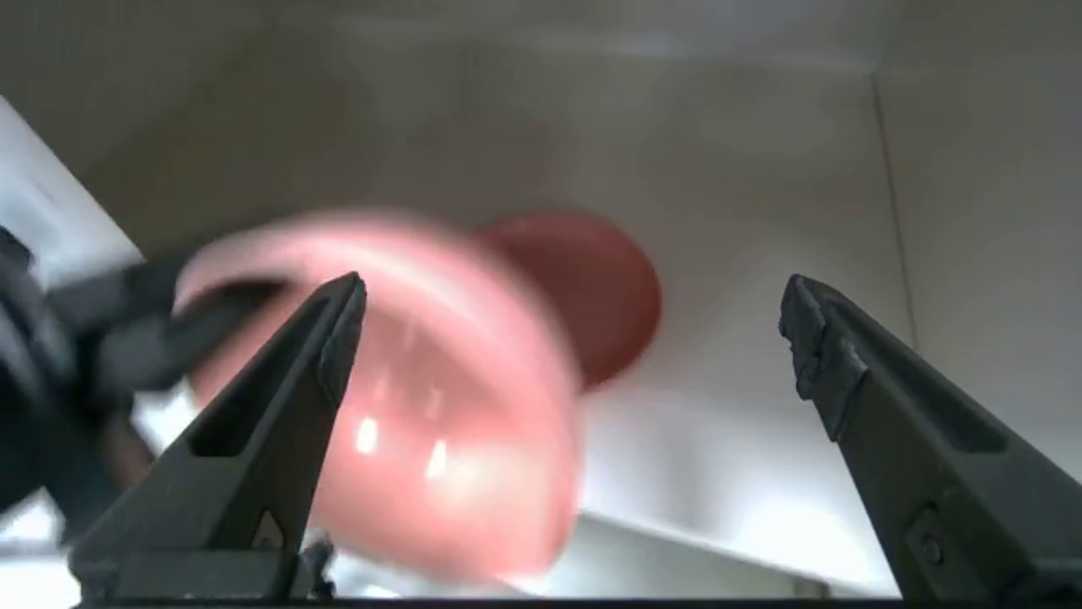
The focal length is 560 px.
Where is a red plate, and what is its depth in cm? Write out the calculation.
Position in the image: (602, 290)
Edge pixels: (548, 302), (634, 243)
Apparent span = √((634 - 548)² + (302 - 243)²) = 104 px
True span ≈ 7.3 cm
Depth = focal length · true span / apparent span = 560 · 7.3 / 104 = 39.3 cm
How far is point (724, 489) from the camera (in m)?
0.294
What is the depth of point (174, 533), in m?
0.064
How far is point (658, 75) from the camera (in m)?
0.508
